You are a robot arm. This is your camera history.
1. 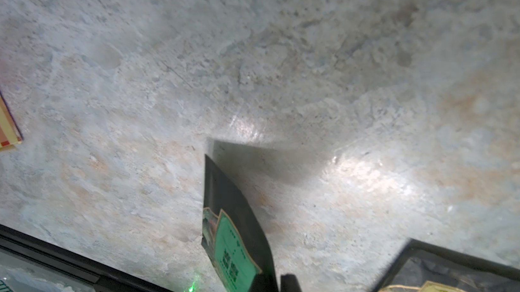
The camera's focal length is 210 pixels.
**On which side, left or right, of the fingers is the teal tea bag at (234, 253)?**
left

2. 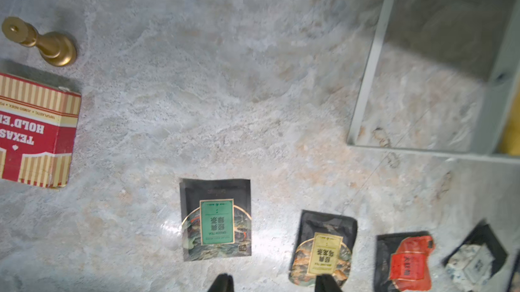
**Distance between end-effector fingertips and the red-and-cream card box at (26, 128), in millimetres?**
265

